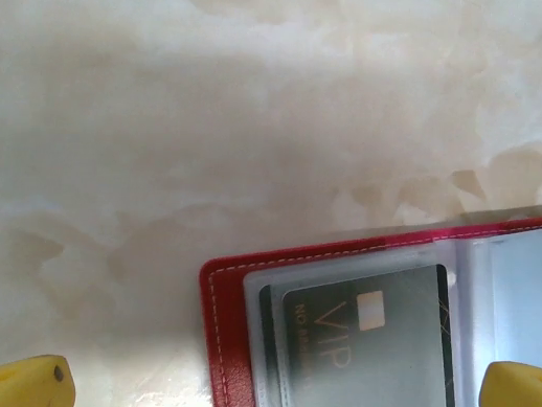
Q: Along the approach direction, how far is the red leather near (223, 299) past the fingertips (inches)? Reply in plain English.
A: The axial distance from the jaws to the red leather near (223, 299) is 1.1 inches.
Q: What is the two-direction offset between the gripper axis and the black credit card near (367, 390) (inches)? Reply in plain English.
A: In gripper coordinates, pointing the fingers straight at the black credit card near (367, 390) calls for a shift of 1.1 inches to the right and 1.1 inches down.
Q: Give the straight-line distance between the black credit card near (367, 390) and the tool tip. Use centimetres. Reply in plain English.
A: The distance separating the black credit card near (367, 390) from the fingertips is 4.6 centimetres.
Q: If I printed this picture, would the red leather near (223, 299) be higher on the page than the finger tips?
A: Yes.
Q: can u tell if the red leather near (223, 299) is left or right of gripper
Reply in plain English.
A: Compared with the jaws, the red leather near (223, 299) is off to the left.
